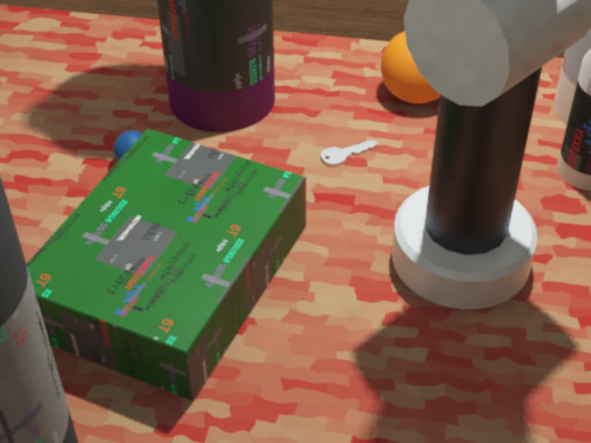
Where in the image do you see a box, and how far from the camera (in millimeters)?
[167, 259], 620 millimeters

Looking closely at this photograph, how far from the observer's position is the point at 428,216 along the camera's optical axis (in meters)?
0.646

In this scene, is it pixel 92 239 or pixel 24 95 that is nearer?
pixel 92 239

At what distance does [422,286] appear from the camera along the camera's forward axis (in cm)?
65.0

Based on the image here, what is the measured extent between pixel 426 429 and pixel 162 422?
0.519ft

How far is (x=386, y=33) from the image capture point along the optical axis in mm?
2319

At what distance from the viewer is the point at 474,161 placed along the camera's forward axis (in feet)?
1.922

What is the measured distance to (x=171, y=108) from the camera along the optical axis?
0.805 metres

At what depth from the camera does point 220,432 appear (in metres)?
0.587

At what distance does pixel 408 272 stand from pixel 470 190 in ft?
0.265

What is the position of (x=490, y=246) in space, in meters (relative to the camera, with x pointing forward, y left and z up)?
(0.640, -0.127, -0.017)

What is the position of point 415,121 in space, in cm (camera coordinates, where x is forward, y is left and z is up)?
(79.5, -9.7, 8.1)

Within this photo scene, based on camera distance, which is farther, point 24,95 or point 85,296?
point 24,95

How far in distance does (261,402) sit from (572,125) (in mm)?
307

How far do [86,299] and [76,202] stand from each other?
5.93 inches

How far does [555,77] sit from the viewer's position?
32.89 inches

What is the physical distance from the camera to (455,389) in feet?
1.995

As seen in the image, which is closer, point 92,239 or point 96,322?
point 96,322
